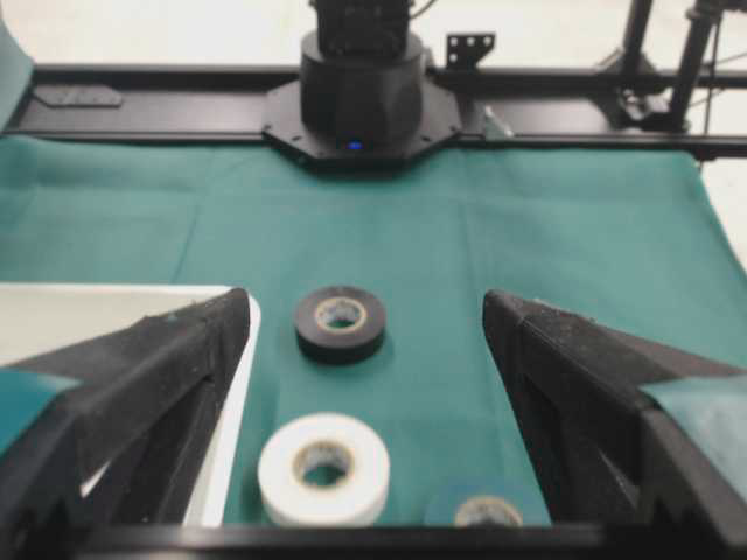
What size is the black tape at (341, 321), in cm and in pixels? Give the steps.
True size: about 6.4 cm
Edge pixels: (295, 326), (384, 326)
Size in pixels = 384 - 295 = 89 px
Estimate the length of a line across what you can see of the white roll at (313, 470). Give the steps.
True size: about 7.7 cm
Edge pixels: (258, 470), (389, 470)
Size in pixels = 389 - 258 = 131 px
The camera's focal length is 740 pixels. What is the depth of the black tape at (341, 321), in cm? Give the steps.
Distance from the camera = focal length * true size / size in pixels = 740 * 6.4 / 89 = 53.2 cm
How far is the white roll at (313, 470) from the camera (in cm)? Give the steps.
Distance from the camera = focal length * true size / size in pixels = 740 * 7.7 / 131 = 43.5 cm
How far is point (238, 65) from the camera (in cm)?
91.0
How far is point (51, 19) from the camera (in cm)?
277.0
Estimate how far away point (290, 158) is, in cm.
75.2
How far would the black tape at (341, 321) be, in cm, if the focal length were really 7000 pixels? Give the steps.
Distance from the camera = focal length * true size / size in pixels = 7000 * 6.4 / 89 = 503.4 cm
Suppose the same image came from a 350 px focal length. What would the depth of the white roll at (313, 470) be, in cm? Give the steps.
Distance from the camera = focal length * true size / size in pixels = 350 * 7.7 / 131 = 20.6 cm
